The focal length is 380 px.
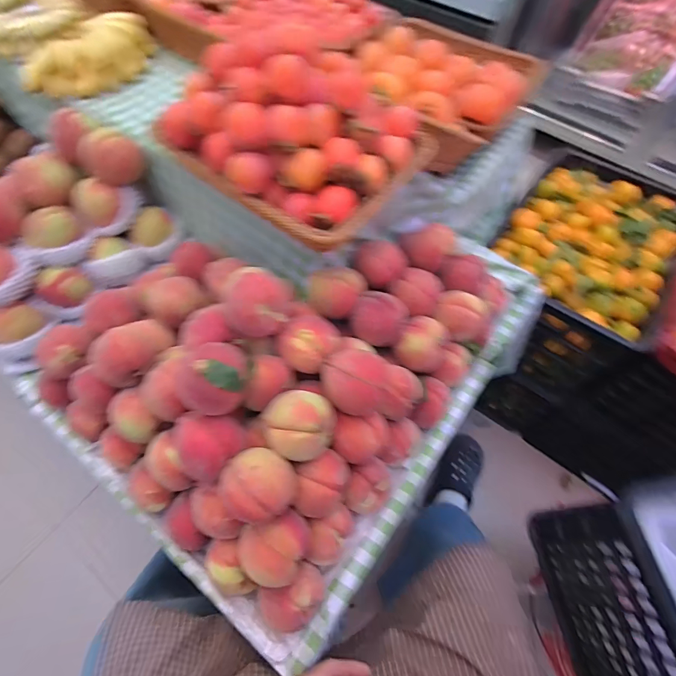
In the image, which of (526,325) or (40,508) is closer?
(526,325)

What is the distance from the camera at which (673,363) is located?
0.640 m

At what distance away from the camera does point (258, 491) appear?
0.368 m

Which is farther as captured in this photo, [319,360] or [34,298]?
[34,298]

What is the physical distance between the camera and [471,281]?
565 mm

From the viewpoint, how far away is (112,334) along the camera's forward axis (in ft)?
1.500

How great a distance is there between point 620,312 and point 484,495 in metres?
0.682

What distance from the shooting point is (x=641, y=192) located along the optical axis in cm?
85.6

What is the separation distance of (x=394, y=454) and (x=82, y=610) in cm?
115.3

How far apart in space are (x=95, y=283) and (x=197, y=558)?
465 millimetres

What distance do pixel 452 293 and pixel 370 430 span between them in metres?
0.231

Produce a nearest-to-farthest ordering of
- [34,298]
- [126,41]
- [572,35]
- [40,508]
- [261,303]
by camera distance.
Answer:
[261,303] → [34,298] → [126,41] → [40,508] → [572,35]

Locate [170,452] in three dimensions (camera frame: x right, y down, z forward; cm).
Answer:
(-18.2, 12.5, 41.3)

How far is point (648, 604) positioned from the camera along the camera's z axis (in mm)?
427

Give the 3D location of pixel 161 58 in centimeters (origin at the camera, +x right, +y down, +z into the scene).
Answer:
(-32.6, -51.9, 69.7)

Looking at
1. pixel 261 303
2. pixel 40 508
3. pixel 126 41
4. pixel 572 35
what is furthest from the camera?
pixel 572 35

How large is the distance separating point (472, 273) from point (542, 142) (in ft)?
3.893

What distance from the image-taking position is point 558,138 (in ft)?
4.589

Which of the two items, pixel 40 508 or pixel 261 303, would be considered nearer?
pixel 261 303

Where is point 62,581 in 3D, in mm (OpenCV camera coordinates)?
(-759, 671, 1046)

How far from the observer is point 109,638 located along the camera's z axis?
1.574ft

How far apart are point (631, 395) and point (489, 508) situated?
574 mm

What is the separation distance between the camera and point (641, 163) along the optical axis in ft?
4.911
